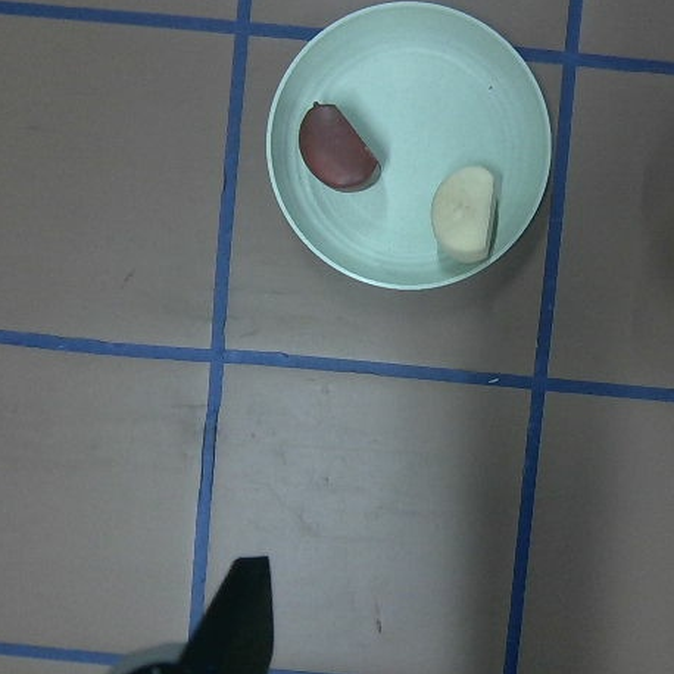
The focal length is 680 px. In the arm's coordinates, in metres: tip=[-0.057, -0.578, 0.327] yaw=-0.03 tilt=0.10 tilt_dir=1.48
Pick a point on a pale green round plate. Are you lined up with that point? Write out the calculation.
Pale green round plate: at (436, 91)
Going straight down, the gripper lands at: (437, 400)
Gap right in the image ~ 0.002 m
Gap up in the image ~ 0.223 m
Image right, in the arm's axes = (cos(yaw), sin(yaw)) = (cos(-0.03), sin(-0.03)) = (1.000, -0.030)
Image up, in the arm's axes = (-sin(yaw), cos(yaw)) = (0.030, 1.000)
Move = gap right * image right + gap up * image up = 0.002 * (1.000, -0.030) + 0.223 * (0.030, 1.000) = (0.009, 0.223) m
New position = tip + move = (-0.057, -0.578) + (0.009, 0.223) = (-0.048, -0.355) m
Length of the move = sqrt(0.009**2 + 0.223**2) = 0.223 m
Lined up (within 0.02 m)? 0.223 >= 0.02, so no
